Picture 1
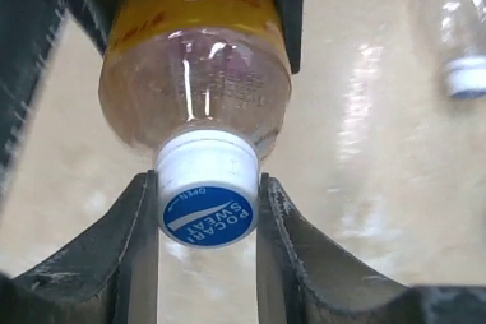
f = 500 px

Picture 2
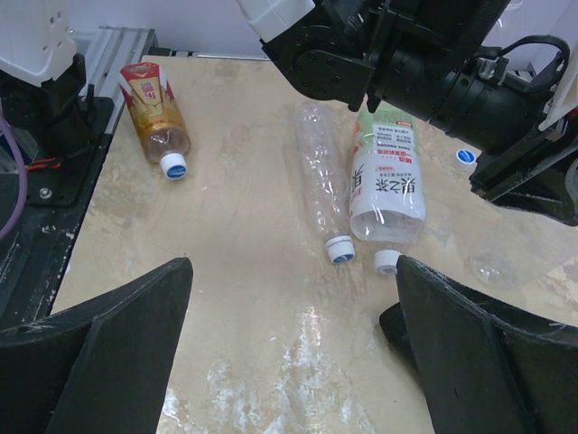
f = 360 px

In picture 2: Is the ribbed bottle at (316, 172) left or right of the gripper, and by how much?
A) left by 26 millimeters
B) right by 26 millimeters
B)
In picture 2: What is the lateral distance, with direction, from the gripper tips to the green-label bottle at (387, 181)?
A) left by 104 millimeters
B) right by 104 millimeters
B)
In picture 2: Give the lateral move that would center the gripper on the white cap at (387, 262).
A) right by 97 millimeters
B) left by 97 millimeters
A)
